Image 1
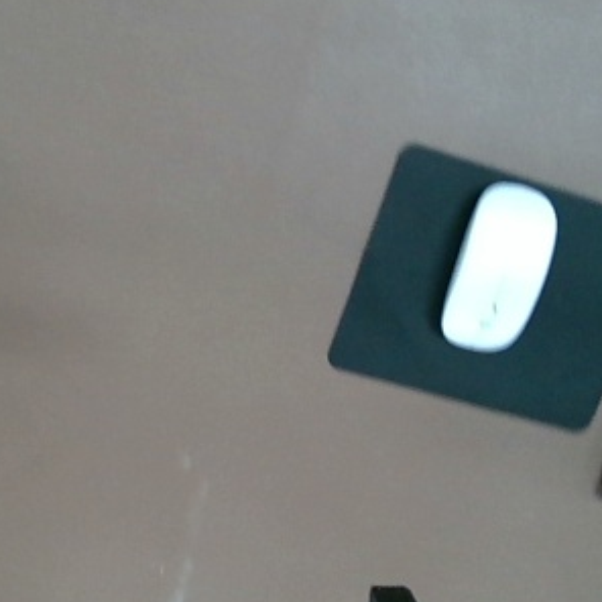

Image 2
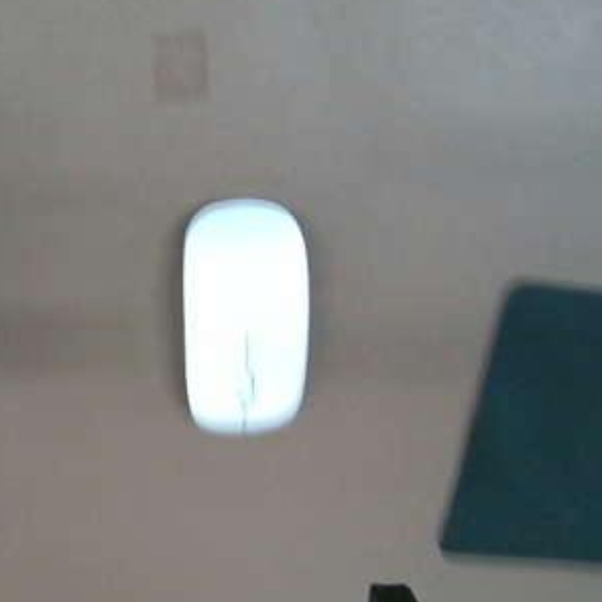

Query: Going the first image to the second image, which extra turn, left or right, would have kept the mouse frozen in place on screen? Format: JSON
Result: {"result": "left"}
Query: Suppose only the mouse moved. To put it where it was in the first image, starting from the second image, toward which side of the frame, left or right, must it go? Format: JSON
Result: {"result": "right"}
